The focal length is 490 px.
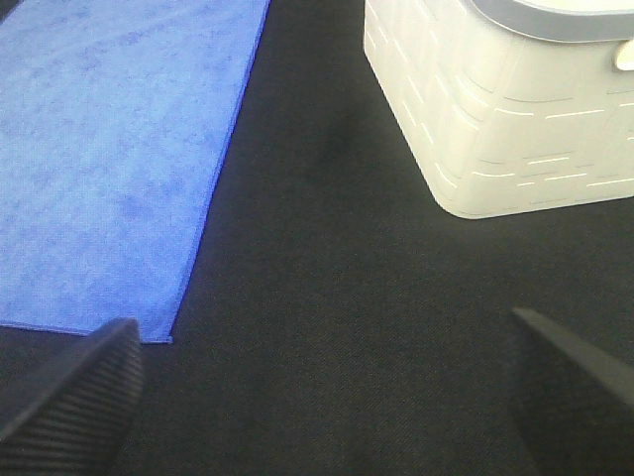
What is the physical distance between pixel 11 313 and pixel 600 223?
49.3 cm

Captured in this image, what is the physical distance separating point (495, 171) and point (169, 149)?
30.5 centimetres

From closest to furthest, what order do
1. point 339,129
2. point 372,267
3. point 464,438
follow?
point 464,438, point 372,267, point 339,129

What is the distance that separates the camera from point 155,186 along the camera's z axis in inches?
18.13

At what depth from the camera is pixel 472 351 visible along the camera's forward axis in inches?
14.41

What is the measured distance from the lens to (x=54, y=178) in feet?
1.519

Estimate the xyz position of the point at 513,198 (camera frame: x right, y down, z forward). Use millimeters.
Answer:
(167, -19, 423)

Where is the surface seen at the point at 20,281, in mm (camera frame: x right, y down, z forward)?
(-234, 48, 395)

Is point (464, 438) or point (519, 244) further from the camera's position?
point (519, 244)

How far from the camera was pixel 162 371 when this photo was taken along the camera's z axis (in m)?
0.352

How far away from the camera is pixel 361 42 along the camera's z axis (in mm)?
618

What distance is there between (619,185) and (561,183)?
2.56 inches

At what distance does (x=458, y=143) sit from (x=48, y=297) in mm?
338

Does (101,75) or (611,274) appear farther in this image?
(101,75)

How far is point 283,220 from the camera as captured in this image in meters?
0.439

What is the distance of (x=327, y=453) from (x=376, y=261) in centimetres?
15.5

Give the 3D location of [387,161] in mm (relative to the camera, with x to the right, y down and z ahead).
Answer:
(70, -59, 489)

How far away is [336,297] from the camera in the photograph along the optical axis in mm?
392

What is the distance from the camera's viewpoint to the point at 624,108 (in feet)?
1.152

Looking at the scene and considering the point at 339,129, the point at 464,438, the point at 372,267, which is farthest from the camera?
the point at 339,129

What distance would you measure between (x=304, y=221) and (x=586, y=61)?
0.241m

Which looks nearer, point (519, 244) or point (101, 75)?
point (519, 244)

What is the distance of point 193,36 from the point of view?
2.018ft
